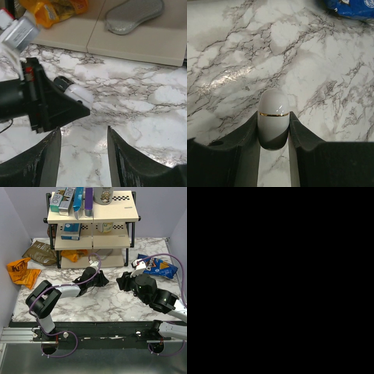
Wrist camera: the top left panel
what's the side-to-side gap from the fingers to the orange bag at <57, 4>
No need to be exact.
left 8 centimeters
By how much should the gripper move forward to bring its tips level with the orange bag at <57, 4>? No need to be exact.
43 centimeters
